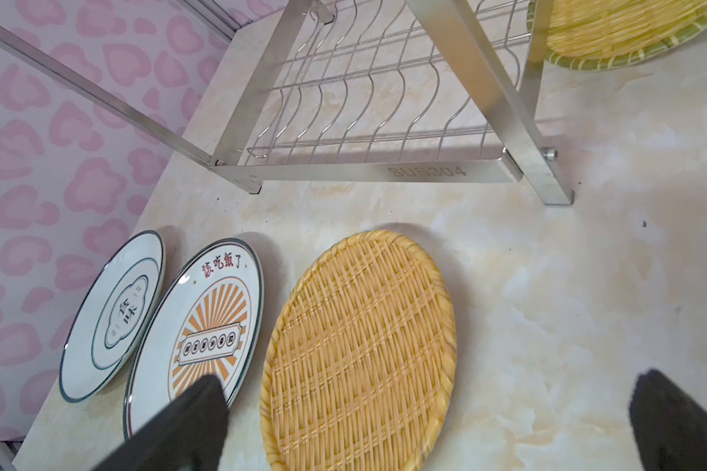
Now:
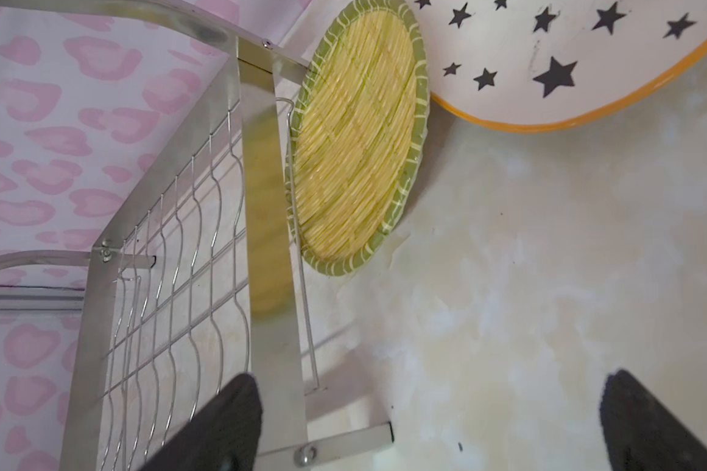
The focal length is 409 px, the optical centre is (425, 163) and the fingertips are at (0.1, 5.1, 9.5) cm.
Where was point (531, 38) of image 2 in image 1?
out of view
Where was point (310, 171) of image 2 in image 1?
out of view
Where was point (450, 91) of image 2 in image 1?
out of view
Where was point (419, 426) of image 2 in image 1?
[605, 202]
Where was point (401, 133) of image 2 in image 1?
out of view
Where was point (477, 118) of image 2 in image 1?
out of view
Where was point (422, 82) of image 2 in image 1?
out of view
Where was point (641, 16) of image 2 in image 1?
out of view
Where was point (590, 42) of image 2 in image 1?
out of view
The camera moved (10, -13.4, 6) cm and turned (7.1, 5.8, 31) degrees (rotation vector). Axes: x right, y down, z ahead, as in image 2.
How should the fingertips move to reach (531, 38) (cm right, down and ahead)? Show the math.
Match in image 1: out of view, so can't triangulate
Estimated depth ≈ 21.6 cm
Right of the camera ≈ 5.6 cm
Down from the camera ≈ -6.2 cm
From the fingertips = (right, down, depth) − fingertips = (5.6, -6.2, 21.6) − (0.1, 5.1, 9.5) = (5.5, -11.3, 12.1) cm
Would closing now pinch that exact spot? no
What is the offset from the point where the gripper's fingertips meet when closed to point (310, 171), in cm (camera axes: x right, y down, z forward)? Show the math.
Match in image 1: out of view, so can't triangulate
Estimated depth ≈ 32.6 cm
Right of the camera = (x − centre x) × depth / focal length = (310 − 425) × 32.6 / 409 = -9.2 cm
Down from the camera = (y − centre y) × depth / focal length = (171 − 163) × 32.6 / 409 = 0.6 cm
From the fingertips = (right, down, depth) − fingertips = (-9.2, 0.6, 32.6) − (0.1, 5.1, 9.5) = (-9.3, -4.5, 23.1) cm
Would closing now pinch that exact spot? no
